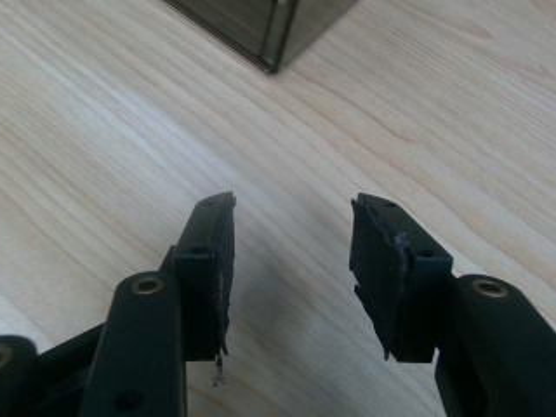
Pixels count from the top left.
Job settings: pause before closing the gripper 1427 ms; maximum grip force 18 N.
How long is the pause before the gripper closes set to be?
The pause before the gripper closes is set to 1427 ms.

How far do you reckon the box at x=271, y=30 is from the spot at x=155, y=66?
4.8 cm.

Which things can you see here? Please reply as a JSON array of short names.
["black gripper fingers", "dark translucent box", "light wood-grain surface"]

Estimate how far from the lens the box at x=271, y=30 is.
14.0 cm.

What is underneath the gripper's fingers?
A pale wood-grain surface

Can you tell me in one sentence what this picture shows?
An open black two-fingered gripper is held over a pale wood-grain surface, with the corner of a dark, see-through box at the top edge.

